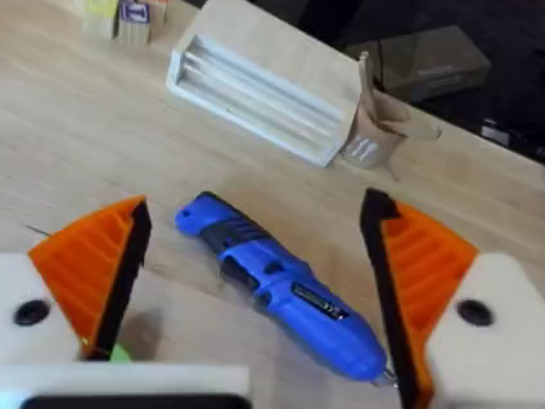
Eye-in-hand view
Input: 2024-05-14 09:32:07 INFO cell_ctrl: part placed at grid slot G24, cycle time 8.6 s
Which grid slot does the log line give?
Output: The log gives grid slot G24.
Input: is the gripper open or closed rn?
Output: Open
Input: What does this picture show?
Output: A wrist-camera style view of a gripper over a wooden table with a blue handheld tool between its fingers and a few wooden items behind.
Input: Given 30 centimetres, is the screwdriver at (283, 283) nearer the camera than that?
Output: No.
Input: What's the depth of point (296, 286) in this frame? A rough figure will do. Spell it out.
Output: Thirty-eight centimetres.
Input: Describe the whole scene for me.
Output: A blue and black handheld tool lies on a light wood surface between two orange-padded gripper fingers. Behind it are a pale wooden box-like object with a slotted side, a brown paper-like item and a couple of small lettered blocks. Something bright green is partly hidden near the left finger, and the background past the table edge is dark.
